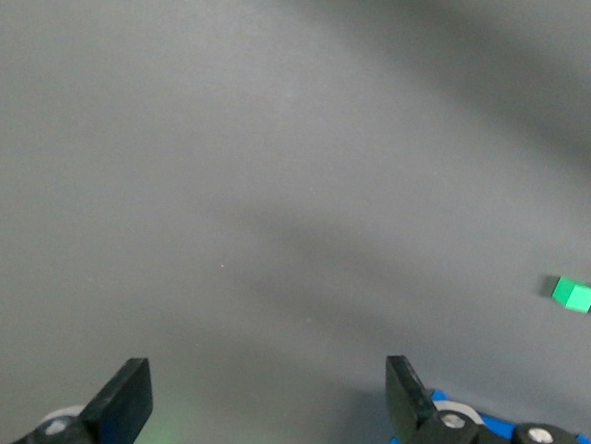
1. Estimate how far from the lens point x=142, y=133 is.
56.4 cm
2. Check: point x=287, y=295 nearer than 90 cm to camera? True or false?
true
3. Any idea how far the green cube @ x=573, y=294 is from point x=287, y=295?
42.9 cm
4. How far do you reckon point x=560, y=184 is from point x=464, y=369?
32.2 cm
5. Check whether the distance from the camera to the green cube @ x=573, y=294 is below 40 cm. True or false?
false
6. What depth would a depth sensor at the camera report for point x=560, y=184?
57.9 cm
